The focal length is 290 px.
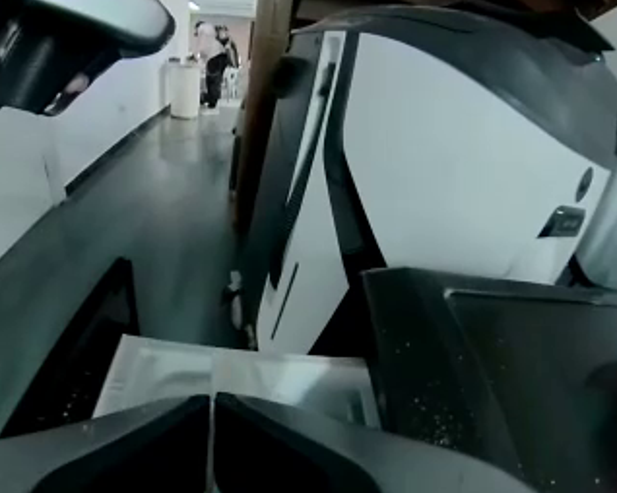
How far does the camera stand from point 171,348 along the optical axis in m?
0.16

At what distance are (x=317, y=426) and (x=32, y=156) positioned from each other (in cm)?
196.7

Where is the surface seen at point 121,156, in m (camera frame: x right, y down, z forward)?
(-1.624, -0.844, 2.187)

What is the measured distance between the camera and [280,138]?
2.229 feet

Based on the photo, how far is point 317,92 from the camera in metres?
0.52

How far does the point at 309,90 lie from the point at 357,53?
150mm

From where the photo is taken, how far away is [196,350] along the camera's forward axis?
0.545ft

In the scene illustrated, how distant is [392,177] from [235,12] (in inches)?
181.85

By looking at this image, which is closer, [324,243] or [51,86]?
[51,86]

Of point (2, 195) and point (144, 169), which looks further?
point (144, 169)

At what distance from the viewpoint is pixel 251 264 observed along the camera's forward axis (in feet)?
2.90

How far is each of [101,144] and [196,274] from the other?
1.69 metres

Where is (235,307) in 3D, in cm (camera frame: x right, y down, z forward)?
(-27.9, 24.4, 111.9)

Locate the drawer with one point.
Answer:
[243,383]

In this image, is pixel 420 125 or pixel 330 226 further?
pixel 330 226

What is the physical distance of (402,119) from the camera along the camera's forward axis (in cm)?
38.3

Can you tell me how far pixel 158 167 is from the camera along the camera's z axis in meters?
2.14

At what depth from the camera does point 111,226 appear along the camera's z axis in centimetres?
142.3
